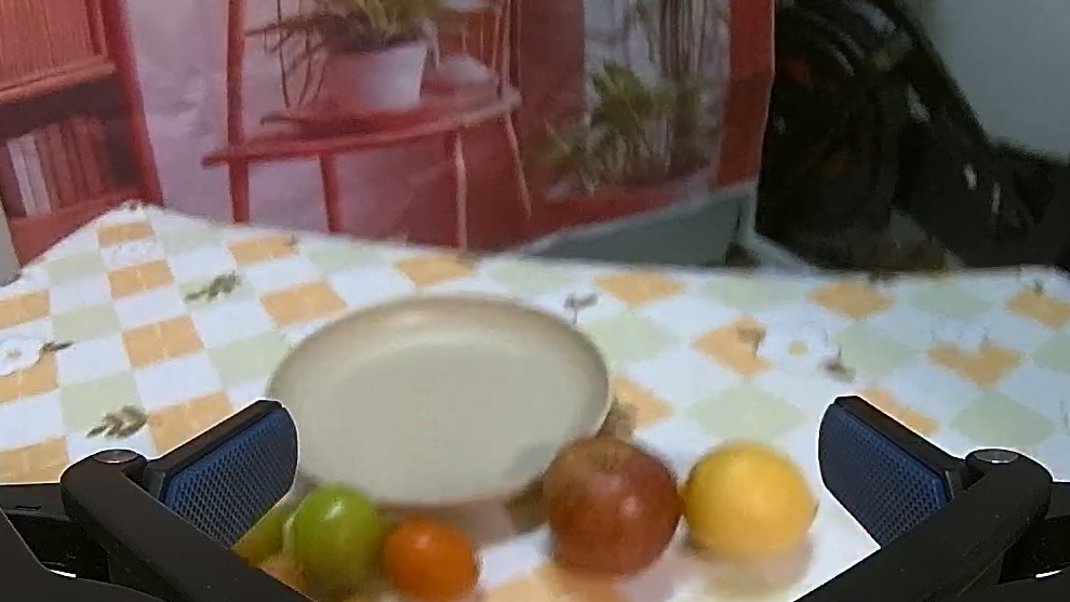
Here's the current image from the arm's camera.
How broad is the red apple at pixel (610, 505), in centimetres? 6 centimetres.
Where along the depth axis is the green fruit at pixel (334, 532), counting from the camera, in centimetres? 33 centimetres.
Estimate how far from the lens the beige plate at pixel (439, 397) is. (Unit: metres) 0.48 metres.
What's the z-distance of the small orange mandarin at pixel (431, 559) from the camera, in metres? 0.33 metres.
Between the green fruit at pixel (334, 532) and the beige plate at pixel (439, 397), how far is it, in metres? 0.15 metres.
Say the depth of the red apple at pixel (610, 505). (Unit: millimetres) 331 millimetres.
